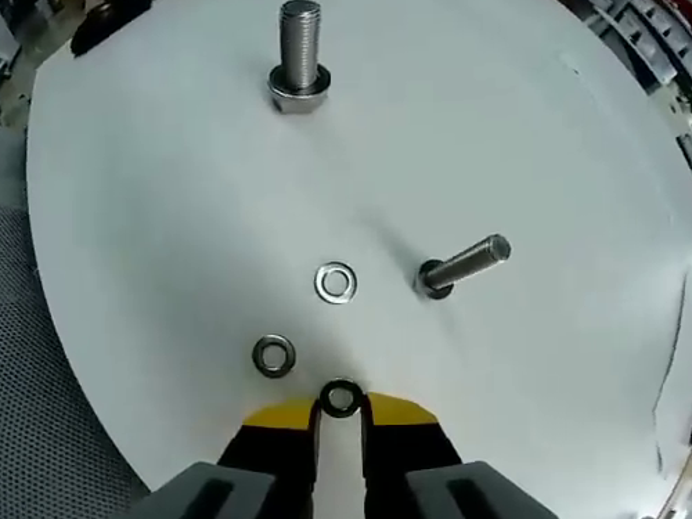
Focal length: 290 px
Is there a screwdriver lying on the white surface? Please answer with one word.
No
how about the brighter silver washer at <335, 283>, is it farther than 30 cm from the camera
no
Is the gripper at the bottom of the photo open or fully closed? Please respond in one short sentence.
The gripper is partly open, with a ring between the tips of its jaws.
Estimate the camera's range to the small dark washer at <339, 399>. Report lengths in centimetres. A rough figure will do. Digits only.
12
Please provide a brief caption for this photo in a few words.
Gripper with bolts and washers on a white surface
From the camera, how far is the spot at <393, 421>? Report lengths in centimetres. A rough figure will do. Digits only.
8
